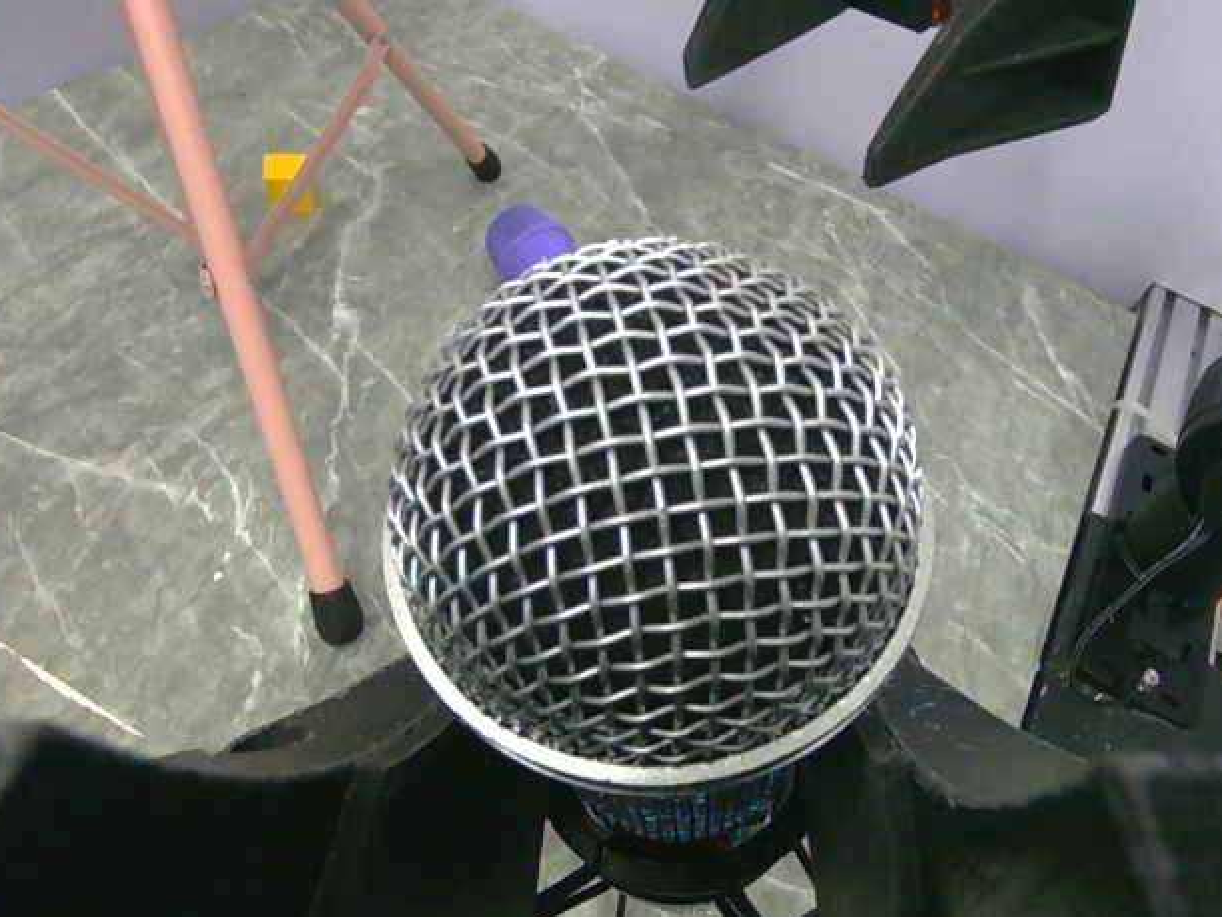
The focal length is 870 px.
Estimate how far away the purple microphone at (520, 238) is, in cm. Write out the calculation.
Real size: about 4.3 cm
Edge pixels: (490, 253), (557, 222)
Apparent size = sqrt((557 - 490)^2 + (253 - 222)^2) = 74 px
Distance from the camera = focal length * real size / apparent size = 870 * 4.3 / 74 = 50.6 cm
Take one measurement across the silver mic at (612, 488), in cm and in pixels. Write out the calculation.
Real size: about 5.5 cm
Edge pixels: (435, 363), (883, 681)
Apparent size = sqrt((883 - 435)^2 + (681 - 363)^2) = 549 px
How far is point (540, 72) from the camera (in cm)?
68.9
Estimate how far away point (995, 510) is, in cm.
51.2
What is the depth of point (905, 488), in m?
0.09
